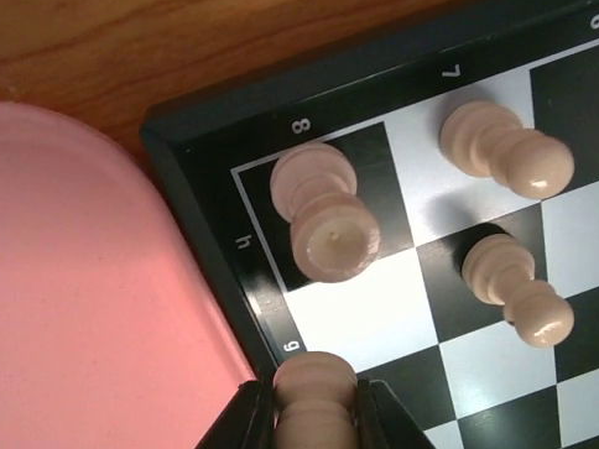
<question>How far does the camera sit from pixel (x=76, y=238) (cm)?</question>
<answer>11.4 cm</answer>
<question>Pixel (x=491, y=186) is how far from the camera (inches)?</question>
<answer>4.3 in</answer>
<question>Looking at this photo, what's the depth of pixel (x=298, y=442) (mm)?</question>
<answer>80 mm</answer>
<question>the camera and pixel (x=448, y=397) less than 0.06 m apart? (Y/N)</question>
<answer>N</answer>
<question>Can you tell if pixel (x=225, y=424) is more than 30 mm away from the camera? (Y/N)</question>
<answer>Y</answer>
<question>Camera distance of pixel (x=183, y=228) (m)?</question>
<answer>0.107 m</answer>
